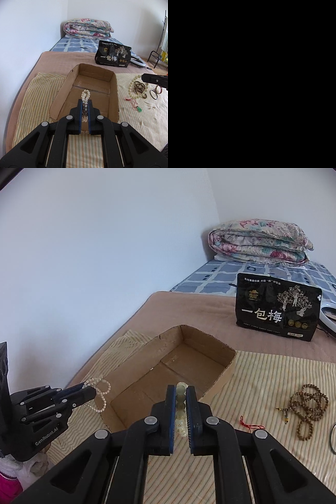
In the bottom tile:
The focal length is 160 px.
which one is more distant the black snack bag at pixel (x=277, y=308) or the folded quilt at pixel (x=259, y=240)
the folded quilt
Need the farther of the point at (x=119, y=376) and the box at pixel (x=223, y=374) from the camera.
the point at (x=119, y=376)
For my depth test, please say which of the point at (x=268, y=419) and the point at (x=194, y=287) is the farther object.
the point at (x=194, y=287)
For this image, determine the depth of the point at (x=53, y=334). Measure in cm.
about 37.4 cm
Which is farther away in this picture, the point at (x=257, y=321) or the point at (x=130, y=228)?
the point at (x=130, y=228)
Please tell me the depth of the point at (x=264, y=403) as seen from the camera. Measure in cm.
about 23.4 cm
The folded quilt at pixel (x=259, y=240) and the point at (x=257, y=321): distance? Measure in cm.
about 80.5 cm
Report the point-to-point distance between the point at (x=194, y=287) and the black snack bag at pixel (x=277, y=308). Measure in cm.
about 44.9 cm
